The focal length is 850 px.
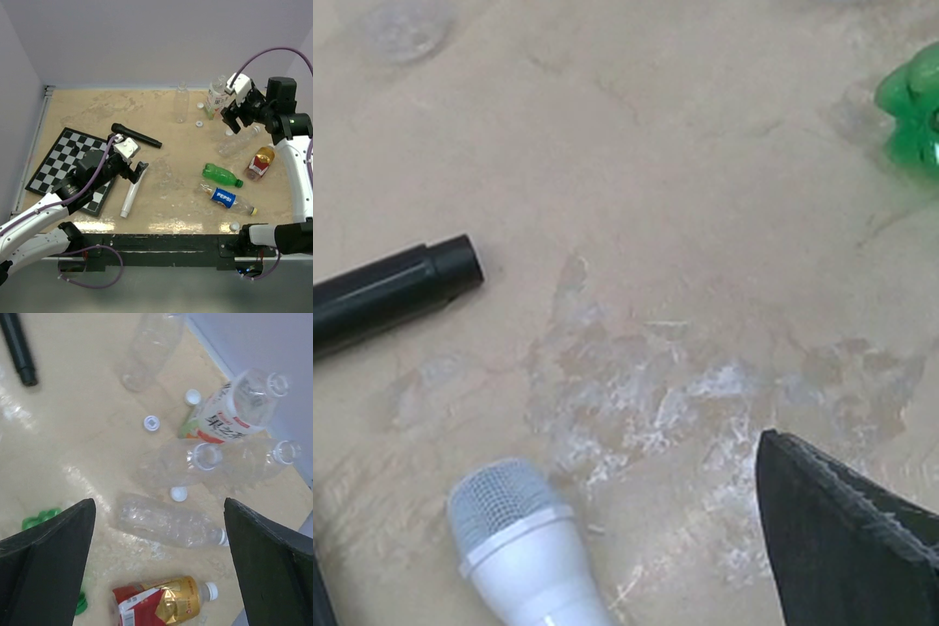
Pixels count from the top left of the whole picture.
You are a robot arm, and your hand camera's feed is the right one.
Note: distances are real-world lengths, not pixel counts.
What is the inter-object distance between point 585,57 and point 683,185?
0.348ft

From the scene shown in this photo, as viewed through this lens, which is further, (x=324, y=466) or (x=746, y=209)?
(x=746, y=209)

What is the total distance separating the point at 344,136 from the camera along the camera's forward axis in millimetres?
467

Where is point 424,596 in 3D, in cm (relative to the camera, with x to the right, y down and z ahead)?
(-8.4, 11.8, 34.8)

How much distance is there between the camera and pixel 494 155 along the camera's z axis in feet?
1.482

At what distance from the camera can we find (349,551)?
358 mm

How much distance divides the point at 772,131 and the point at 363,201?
0.717 ft

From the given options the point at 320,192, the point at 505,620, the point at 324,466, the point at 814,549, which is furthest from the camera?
the point at 320,192

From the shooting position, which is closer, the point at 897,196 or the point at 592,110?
the point at 897,196

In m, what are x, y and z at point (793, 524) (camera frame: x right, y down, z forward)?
(0.025, 0.032, 0.129)

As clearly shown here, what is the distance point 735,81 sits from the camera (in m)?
0.463

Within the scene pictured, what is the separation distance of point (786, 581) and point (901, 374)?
0.869 ft

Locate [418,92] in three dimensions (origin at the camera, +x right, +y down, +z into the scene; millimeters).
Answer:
(-119, -127, 477)

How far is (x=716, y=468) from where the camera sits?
1.199 ft

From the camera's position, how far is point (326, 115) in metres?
0.475

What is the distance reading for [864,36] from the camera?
1.545 feet

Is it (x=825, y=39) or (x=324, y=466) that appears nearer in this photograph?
(x=324, y=466)

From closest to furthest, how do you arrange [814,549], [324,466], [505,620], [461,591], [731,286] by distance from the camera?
[814,549] → [505,620] → [461,591] → [324,466] → [731,286]

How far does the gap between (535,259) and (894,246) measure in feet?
0.561

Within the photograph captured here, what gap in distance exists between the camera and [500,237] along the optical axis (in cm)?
42.7

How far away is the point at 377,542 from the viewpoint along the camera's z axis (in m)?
0.359

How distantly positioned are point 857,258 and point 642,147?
0.406 feet

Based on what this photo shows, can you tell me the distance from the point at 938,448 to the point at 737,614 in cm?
10.9
